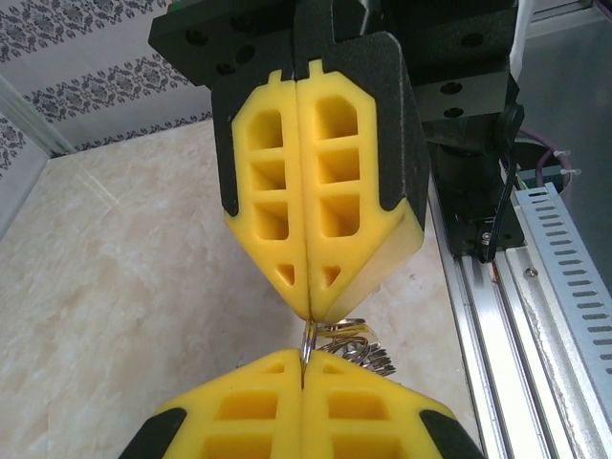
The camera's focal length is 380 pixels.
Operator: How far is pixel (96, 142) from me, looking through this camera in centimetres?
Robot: 82.5 centimetres
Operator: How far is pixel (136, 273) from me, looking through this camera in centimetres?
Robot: 50.7 centimetres
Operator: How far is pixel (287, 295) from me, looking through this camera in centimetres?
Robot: 9.9 centimetres
